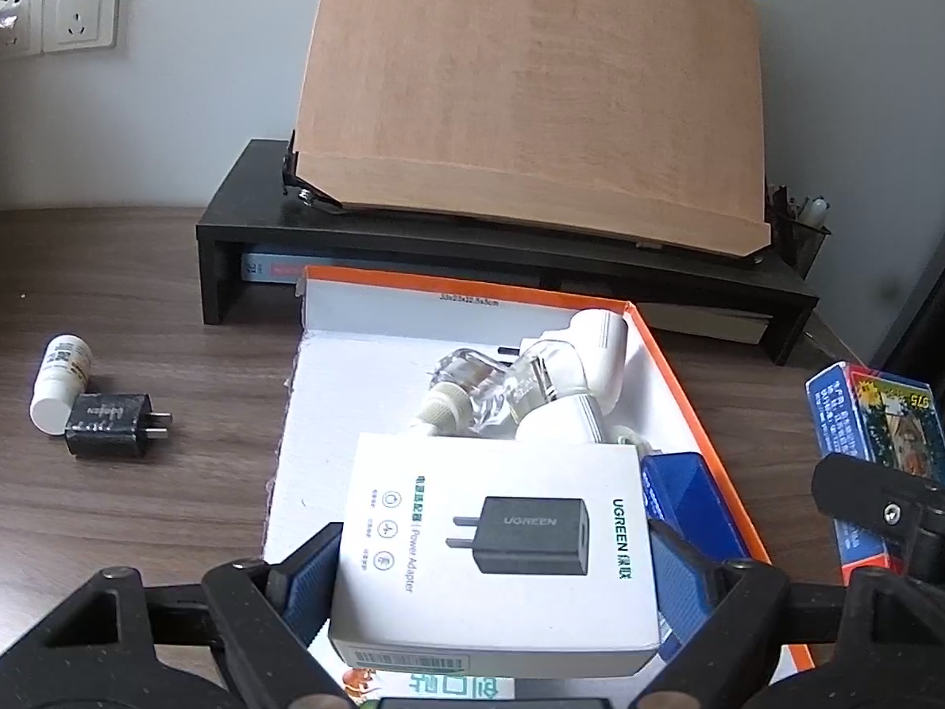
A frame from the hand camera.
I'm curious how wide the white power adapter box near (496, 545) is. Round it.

7 cm

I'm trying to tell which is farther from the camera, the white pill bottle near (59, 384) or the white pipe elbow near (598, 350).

The white pipe elbow

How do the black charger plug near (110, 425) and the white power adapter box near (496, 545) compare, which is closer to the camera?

The white power adapter box

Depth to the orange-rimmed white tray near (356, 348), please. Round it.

38 cm

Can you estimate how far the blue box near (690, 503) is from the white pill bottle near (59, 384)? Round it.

34 cm

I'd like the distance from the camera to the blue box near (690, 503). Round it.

26 cm

